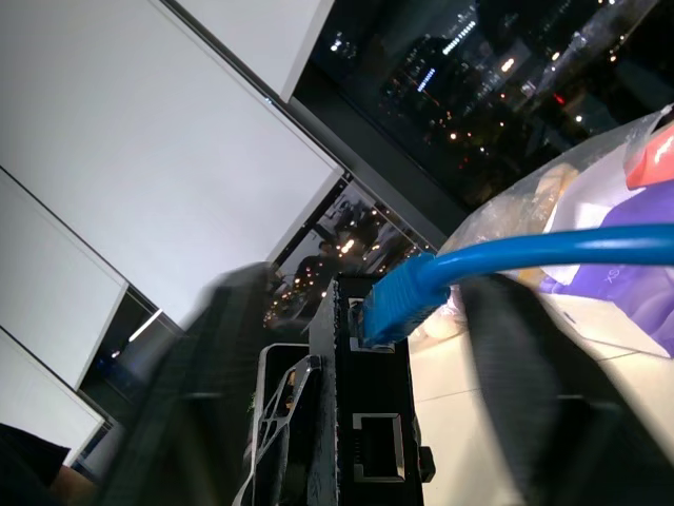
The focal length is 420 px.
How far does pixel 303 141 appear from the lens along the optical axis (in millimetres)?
976

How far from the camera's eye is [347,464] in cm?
9.3

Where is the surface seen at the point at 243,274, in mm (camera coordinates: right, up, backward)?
(-19, -5, -93)

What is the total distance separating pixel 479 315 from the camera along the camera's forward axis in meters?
0.083

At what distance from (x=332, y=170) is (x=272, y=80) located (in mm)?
239

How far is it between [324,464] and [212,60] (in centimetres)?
103.2

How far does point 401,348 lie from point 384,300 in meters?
0.020

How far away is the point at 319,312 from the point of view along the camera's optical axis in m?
0.123

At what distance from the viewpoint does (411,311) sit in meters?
0.084

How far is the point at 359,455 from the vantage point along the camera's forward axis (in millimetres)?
94

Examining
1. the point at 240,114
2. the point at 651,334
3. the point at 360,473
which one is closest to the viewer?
the point at 360,473

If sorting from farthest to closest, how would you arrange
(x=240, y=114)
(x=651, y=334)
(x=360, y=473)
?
(x=240, y=114), (x=651, y=334), (x=360, y=473)

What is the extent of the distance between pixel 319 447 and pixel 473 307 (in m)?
0.053

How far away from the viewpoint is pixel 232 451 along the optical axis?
0.069 meters

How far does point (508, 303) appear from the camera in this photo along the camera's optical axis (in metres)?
0.079

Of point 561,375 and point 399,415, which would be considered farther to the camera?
point 399,415

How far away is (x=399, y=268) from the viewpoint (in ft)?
0.282

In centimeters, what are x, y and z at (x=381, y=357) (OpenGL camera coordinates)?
(1.2, -2.6, -10.3)

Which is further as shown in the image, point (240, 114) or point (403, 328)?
point (240, 114)

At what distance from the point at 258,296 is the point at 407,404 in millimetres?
44

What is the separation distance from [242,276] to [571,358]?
65 millimetres

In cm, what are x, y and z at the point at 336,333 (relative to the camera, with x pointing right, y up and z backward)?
(0.1, -2.0, -10.3)

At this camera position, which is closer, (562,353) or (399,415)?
(562,353)
